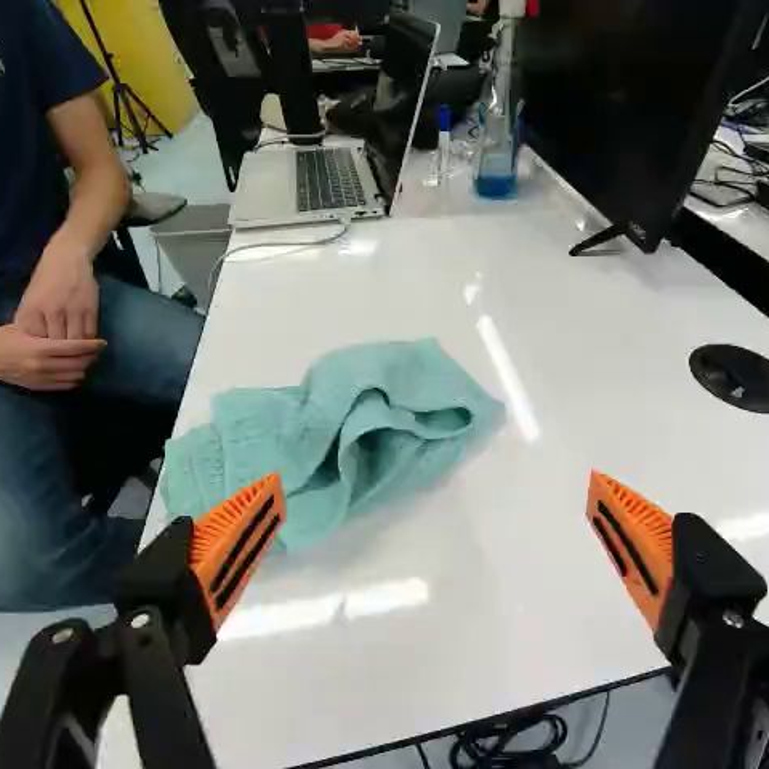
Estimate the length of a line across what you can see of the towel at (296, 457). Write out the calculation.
Physical size ≈ 24.3 cm
Edges: (166, 506), (481, 389)
Size in pixels = √((481 - 166)² + (506 - 389)²) = 336 px
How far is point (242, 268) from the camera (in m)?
0.475
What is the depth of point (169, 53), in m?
2.728
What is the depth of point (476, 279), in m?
0.461
